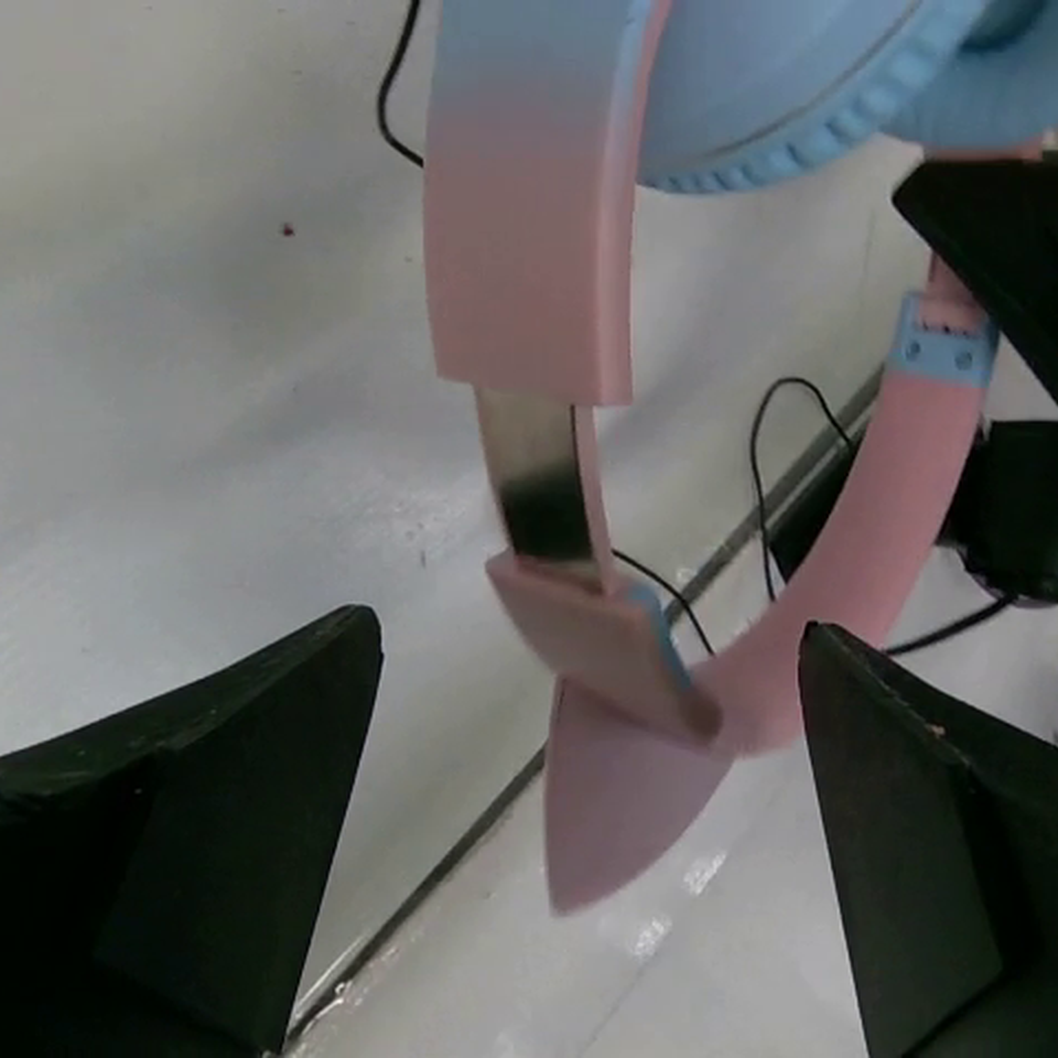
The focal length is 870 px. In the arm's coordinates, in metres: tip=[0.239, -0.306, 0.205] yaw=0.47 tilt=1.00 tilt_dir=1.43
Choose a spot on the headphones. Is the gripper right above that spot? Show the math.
Headphones: pixel (567, 104)
Going straight down, the gripper lands at: (584, 633)
Error right in the picture ≈ -0.021 m
Error up in the picture ≈ 0.075 m
Picture right, in the arm's axes = (cos(yaw), sin(yaw)) = (cos(0.47), sin(0.47)) = (0.892, 0.453)
Picture up, in the arm's axes = (-sin(yaw), cos(yaw)) = (-0.453, 0.892)
Move = error right × picture right + error up × picture up = -0.021 × (0.892, 0.453) + 0.075 × (-0.453, 0.892) = (-0.053, 0.057) m
New position = tip + move = (0.239, -0.306) + (-0.053, 0.057) = (0.186, -0.249) m
Length of the move = √((-0.053)² + 0.057²) = 0.078 m
Lined up (within 0.02 m)? 0.078 ≥ 0.02, so no
